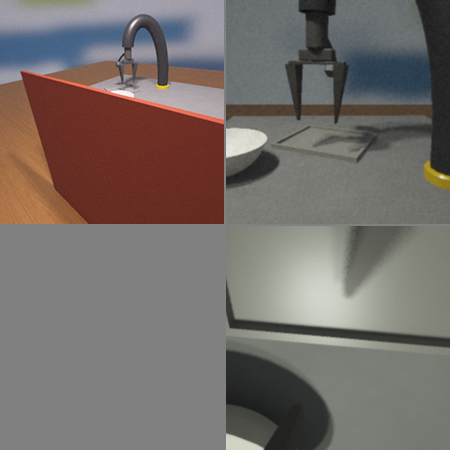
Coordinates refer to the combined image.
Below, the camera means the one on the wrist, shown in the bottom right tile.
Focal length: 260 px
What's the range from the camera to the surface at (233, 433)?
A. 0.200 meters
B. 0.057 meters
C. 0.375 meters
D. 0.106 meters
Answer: A.
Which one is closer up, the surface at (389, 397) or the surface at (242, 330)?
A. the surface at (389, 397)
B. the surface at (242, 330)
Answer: B.
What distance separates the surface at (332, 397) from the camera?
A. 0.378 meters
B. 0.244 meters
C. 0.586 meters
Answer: B.
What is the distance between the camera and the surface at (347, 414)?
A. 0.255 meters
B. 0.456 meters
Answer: A.
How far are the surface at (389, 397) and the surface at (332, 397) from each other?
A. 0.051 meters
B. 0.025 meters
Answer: A.
